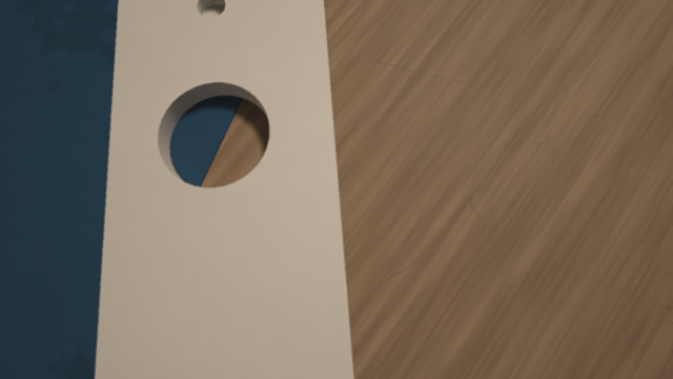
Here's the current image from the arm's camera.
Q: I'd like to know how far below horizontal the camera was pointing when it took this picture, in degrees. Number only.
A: 76
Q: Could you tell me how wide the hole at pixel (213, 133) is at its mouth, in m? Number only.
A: 0.037
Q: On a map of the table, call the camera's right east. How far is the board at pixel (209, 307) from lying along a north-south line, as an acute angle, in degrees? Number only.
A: 0
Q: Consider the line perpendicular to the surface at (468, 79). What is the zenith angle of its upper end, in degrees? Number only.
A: 0
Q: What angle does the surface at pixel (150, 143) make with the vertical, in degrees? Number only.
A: 90
